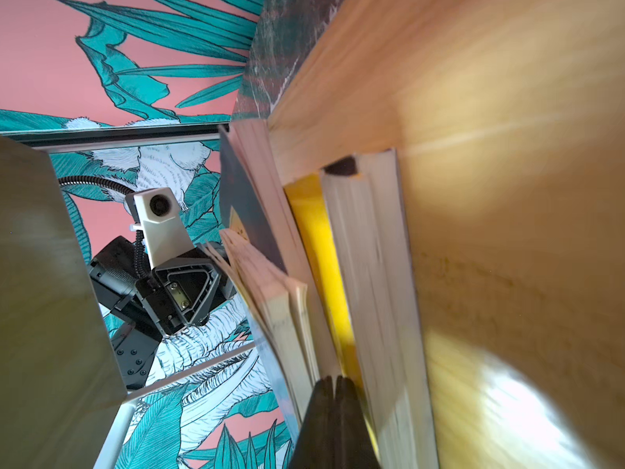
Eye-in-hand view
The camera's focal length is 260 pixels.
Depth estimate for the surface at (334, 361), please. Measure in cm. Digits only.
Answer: 9.3
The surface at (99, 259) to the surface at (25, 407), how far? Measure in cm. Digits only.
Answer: 20.4
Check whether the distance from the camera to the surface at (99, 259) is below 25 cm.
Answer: Nope
